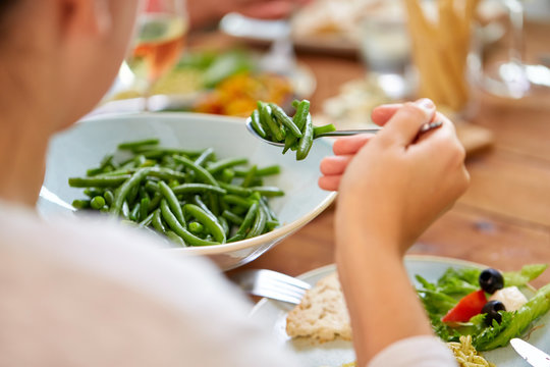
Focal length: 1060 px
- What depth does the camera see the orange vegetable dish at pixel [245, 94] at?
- approx. 138.2 centimetres
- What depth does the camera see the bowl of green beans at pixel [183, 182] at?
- approx. 93.0 centimetres
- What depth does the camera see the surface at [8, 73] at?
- approx. 64.3 centimetres
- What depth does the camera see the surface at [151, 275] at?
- approx. 59.7 centimetres
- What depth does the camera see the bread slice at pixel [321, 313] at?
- approx. 85.5 centimetres
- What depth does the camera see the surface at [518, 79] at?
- approx. 142.4 centimetres
